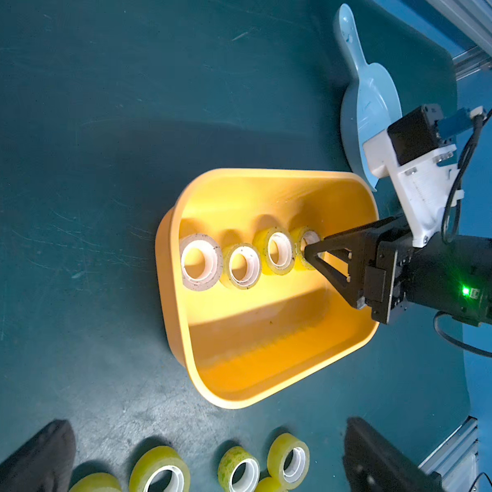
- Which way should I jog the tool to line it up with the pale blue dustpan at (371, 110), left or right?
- Right
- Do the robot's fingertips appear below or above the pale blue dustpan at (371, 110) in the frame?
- Below
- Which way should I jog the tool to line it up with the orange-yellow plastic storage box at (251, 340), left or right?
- Right
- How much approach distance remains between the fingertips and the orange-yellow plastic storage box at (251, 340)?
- 15.7 cm
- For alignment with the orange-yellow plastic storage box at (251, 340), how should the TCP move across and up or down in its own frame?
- 4.2 cm to the right, then 11.0 cm down
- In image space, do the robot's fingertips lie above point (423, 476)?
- Yes
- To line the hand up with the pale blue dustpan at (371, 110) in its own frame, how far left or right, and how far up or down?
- 21.8 cm to the right, then 9.0 cm up
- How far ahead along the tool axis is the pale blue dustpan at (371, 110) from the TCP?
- 35.4 cm
